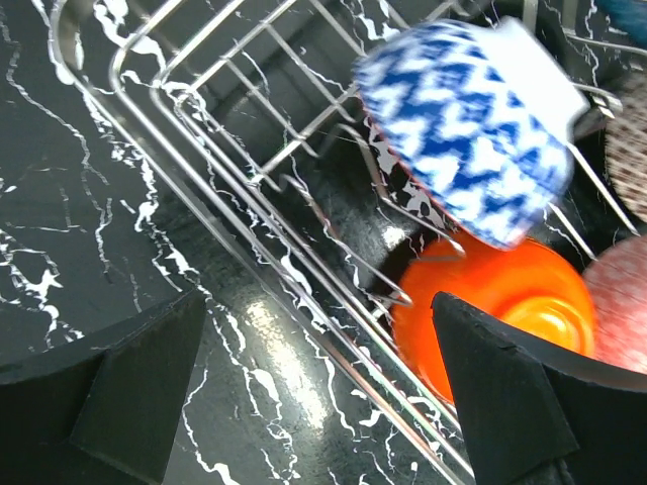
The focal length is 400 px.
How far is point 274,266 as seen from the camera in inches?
10.34

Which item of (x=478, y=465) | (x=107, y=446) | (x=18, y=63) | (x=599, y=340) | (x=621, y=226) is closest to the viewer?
(x=107, y=446)

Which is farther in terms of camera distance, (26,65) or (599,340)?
(26,65)

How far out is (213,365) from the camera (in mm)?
266

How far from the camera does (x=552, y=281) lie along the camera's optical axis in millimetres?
191

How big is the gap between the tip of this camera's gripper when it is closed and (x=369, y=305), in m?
0.125

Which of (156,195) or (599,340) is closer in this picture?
(599,340)

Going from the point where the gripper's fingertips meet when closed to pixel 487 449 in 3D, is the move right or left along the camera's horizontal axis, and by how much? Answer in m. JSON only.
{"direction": "right", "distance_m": 0.044}

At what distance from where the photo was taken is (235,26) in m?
0.248

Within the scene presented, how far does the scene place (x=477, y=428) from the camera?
0.108 m

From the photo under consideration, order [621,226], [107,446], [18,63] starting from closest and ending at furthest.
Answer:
[107,446], [18,63], [621,226]

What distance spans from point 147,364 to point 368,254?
0.185 meters

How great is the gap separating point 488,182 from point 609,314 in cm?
10.8

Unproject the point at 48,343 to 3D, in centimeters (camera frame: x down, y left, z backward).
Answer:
(6.4, 18.4, -25.9)

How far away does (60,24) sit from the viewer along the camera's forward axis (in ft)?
0.798

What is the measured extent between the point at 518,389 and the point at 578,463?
0.019 meters

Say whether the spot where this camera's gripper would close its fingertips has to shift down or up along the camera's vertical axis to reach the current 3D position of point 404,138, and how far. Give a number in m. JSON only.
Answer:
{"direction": "up", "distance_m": 0.062}

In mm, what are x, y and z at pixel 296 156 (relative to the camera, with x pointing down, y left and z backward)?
(-59, 18, -257)

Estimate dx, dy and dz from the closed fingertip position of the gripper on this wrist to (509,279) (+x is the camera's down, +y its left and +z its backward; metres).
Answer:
(-0.003, -0.091, -0.042)

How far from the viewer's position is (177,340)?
117 mm

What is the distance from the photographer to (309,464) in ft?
0.905

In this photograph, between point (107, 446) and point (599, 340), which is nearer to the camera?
point (107, 446)

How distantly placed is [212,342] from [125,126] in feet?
0.495

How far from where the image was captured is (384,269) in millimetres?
266

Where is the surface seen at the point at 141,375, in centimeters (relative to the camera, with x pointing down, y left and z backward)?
(3.1, 4.4, -9.4)

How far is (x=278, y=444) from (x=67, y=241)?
19.6cm

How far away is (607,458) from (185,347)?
4.30 inches
